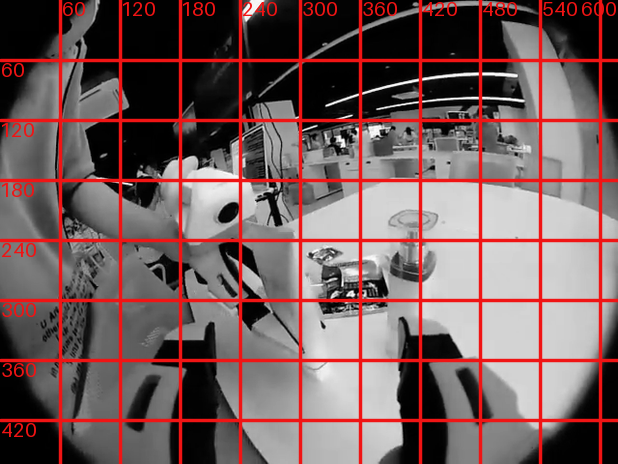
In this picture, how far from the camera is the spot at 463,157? 84.3 centimeters
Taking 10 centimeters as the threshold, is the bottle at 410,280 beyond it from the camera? yes
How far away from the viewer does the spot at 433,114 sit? 381.9 centimeters
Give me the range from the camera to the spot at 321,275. 38.8 centimeters
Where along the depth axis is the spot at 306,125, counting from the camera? 499.4 centimeters
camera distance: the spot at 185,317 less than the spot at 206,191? no
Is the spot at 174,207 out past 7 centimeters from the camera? yes
